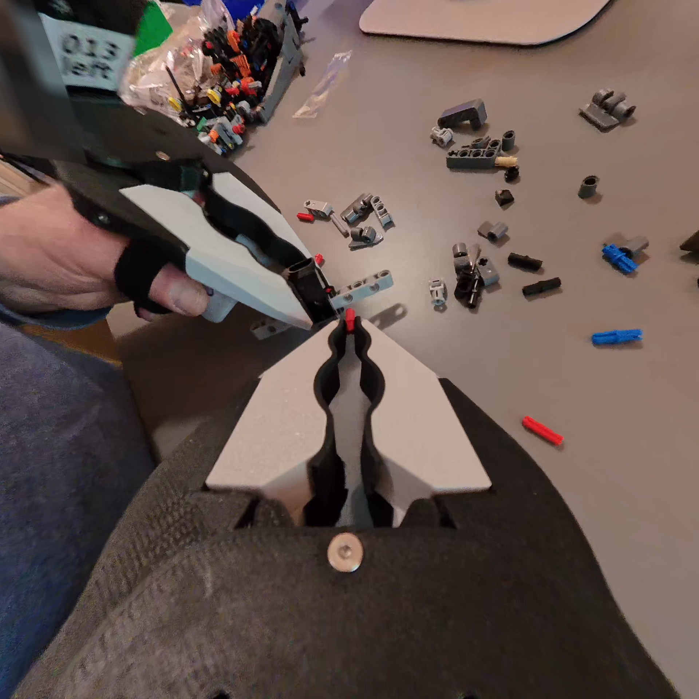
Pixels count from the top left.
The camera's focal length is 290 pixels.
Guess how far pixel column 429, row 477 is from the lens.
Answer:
6.5 cm.
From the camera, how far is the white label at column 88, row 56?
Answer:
13.4 cm.
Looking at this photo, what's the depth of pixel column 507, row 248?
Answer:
16.4 cm.
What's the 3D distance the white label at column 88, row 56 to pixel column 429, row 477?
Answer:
22.4 cm.
